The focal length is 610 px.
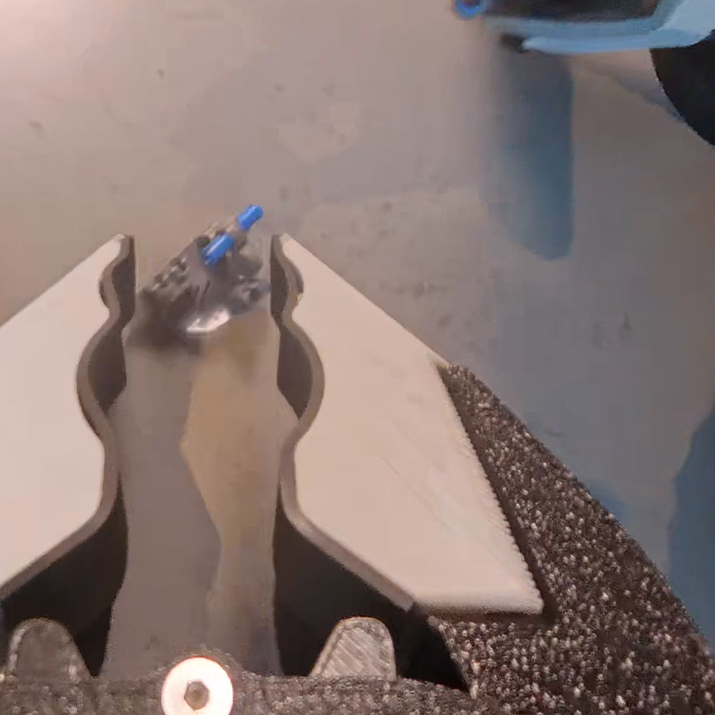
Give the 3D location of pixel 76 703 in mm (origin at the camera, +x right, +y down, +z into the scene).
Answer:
(-24, 29, 50)

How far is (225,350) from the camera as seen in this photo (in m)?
0.171

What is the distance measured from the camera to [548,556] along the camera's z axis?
0.253 ft

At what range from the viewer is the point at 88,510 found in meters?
0.068

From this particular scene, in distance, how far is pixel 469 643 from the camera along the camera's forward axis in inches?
2.64

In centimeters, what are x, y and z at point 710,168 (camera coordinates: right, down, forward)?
(16.8, -9.8, 35.4)

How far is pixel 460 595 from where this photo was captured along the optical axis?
7.1cm

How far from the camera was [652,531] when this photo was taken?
0.259 metres

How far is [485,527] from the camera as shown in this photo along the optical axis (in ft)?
0.257

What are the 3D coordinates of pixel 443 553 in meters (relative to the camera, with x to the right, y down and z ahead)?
(0.008, 0.021, 0.074)

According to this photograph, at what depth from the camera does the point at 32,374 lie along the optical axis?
0.085m

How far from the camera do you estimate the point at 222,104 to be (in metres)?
0.188
